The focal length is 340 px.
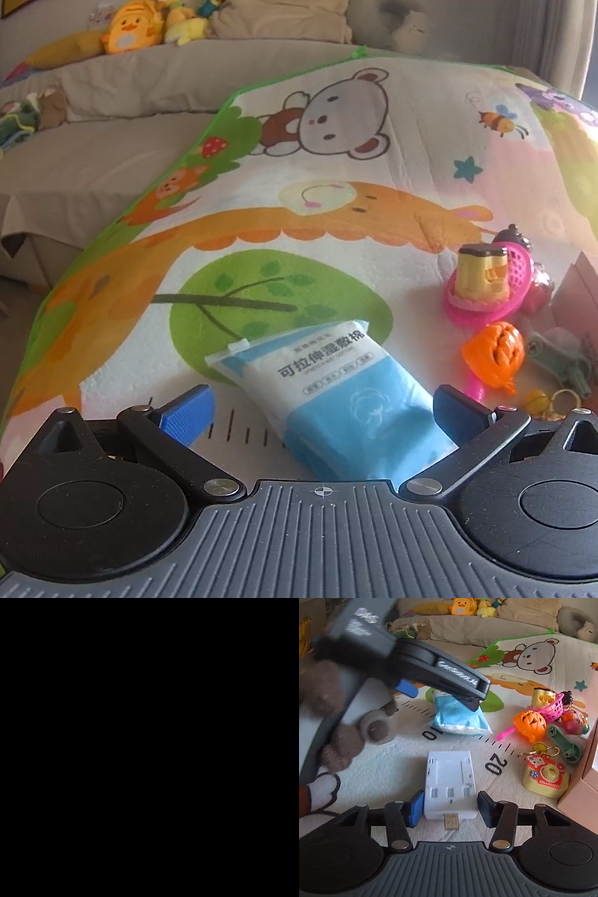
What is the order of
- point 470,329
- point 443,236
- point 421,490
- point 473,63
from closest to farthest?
point 421,490 < point 470,329 < point 443,236 < point 473,63

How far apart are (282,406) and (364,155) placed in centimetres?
47.5

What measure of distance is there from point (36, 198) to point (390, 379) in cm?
89.3

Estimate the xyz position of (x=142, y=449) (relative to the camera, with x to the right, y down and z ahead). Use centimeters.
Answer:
(-4.1, 3.9, 7.7)

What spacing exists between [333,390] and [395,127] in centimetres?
49.5

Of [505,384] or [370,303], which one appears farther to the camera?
[370,303]

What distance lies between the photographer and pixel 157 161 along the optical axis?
25.58 inches

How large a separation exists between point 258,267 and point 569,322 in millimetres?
280

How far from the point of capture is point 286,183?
437 mm

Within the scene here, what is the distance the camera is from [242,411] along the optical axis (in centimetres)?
18.4

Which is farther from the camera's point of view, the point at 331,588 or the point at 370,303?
the point at 370,303

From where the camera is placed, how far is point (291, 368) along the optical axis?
0.519ft

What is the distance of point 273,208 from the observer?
36.0 centimetres

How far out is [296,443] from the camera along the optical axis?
0.148 metres

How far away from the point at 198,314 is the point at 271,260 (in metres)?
0.082

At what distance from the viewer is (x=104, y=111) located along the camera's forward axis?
1046 millimetres

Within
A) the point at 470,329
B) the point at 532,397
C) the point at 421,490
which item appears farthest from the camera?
the point at 470,329

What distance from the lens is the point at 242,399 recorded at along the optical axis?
0.623ft

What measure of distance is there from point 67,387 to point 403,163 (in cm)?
51.3

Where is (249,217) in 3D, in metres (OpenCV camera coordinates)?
(-0.051, -0.083, 0.342)

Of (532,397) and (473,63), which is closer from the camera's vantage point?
(532,397)

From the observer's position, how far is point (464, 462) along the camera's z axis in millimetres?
65

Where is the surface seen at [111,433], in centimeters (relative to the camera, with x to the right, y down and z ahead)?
(-5.6, 3.9, 8.5)
